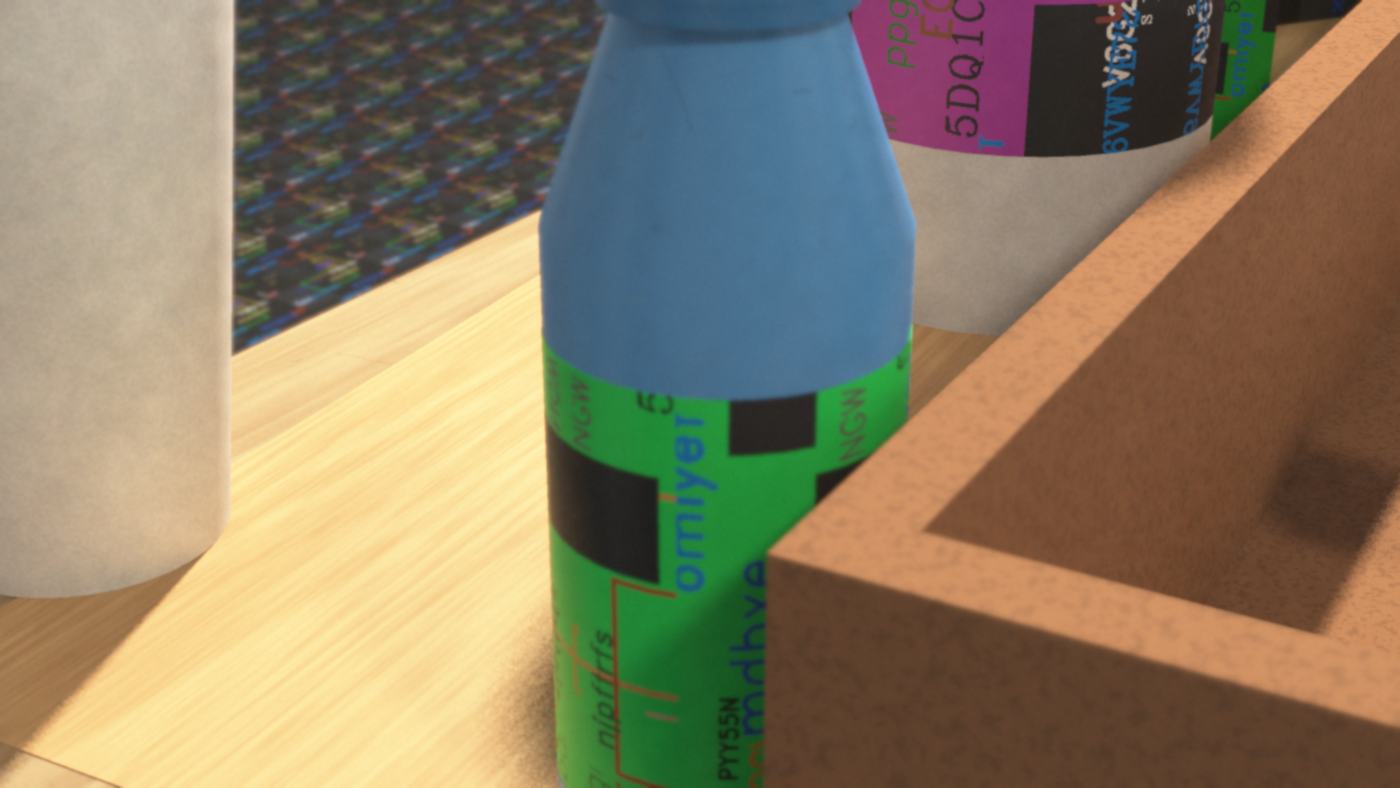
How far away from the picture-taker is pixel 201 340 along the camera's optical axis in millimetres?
331

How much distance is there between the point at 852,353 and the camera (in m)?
0.227

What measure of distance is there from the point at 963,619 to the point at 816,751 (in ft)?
0.081

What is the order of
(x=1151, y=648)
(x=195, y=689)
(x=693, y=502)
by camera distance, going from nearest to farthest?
1. (x=1151, y=648)
2. (x=693, y=502)
3. (x=195, y=689)

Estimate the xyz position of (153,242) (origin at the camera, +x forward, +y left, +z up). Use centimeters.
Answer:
(31.4, 8.4, 2.3)

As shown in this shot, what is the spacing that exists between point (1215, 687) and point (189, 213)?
196 mm

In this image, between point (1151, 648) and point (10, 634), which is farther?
point (10, 634)

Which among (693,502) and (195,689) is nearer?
(693,502)

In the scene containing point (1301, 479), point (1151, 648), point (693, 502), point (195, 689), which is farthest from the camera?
point (1301, 479)

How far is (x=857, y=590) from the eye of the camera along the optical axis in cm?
19.4

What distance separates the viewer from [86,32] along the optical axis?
292mm

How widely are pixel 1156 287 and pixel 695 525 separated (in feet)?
0.236

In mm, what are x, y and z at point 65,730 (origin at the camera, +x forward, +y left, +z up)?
(301, 94, -50)

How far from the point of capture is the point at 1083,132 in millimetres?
414

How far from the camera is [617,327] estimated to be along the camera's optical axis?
22.4 centimetres

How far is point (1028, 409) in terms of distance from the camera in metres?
0.227

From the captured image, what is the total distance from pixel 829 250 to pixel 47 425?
0.154 meters

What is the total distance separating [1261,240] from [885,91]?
13.1 centimetres

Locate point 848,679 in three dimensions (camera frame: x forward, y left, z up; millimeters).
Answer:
(199, -15, -28)

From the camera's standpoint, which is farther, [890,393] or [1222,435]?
[1222,435]

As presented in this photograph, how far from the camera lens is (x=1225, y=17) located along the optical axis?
48.1 centimetres

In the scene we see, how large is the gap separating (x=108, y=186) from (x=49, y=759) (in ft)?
0.278

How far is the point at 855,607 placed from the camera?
0.640 feet
